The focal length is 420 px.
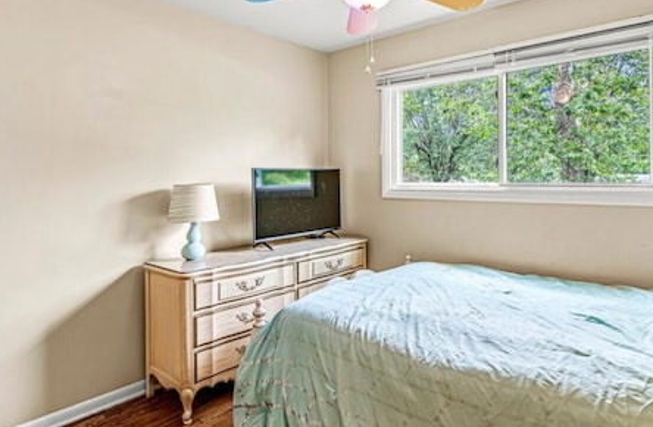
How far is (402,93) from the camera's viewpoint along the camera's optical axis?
343cm

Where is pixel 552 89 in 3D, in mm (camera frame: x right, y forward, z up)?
(1468, 2586, 807)

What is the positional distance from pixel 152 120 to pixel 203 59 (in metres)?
0.59

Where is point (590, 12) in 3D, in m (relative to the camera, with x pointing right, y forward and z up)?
(1.57, 2.33, 1.20)

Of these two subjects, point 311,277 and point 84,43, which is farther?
point 311,277

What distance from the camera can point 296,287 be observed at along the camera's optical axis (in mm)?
3022

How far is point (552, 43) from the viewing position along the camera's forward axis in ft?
8.10

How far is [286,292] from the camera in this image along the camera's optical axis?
2956mm

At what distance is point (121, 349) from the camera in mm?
2704

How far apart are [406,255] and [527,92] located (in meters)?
1.50

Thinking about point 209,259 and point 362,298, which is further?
point 209,259

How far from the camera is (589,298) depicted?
2014 millimetres

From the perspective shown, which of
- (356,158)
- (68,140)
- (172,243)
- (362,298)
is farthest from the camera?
(356,158)

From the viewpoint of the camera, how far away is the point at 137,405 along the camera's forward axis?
266cm

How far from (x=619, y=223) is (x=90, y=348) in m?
3.15

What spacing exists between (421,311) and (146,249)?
1.80m

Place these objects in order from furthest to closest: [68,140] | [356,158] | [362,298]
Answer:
[356,158] → [68,140] → [362,298]

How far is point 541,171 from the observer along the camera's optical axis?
2.65 m

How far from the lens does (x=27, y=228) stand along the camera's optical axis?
7.63ft

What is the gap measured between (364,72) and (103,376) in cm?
285

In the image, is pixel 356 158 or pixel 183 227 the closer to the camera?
pixel 183 227

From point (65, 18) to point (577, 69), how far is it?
9.83ft

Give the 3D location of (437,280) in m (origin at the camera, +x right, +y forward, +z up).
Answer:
(0.63, 2.33, -0.37)
